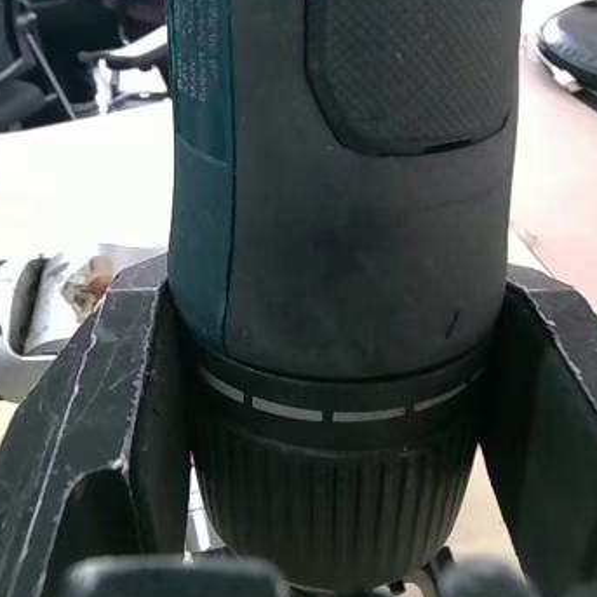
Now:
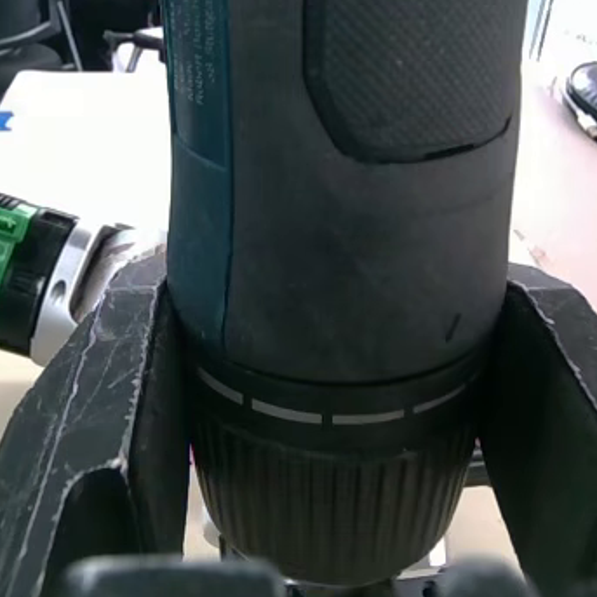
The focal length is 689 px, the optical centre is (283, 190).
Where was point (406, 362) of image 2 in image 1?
on the gripper
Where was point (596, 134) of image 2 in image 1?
[574, 90]
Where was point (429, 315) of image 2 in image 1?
on the gripper
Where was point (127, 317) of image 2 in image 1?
on the gripper
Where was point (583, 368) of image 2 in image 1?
on the gripper
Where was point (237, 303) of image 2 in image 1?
on the gripper
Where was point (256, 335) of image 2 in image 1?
on the gripper
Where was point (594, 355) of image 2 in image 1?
on the gripper
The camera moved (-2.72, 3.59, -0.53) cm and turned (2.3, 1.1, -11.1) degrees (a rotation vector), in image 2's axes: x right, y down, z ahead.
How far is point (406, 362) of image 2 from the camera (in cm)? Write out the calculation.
Same point in image 1: it moves with the camera, so can't triangulate
Estimated depth ≈ 6.9 cm
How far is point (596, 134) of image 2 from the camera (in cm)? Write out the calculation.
Same point in image 1: (574, 90)
Lens distortion: small
Without the rotation = (574, 90) rotated by (-2.3, -1.1, 11.1) degrees = (569, 174)
Shift in y = 174 - 134 = 40 px
Pixels from centre = 174 - 190 = -16 px
Depth = (focal length · move down - pixels from centre · move ahead) / shift = (689 · 3.59 - (-16) · (-0.53)) / 40 = (2473.51 - 8.48) / 40 = 2465.03 / 40 = 61.6 cm
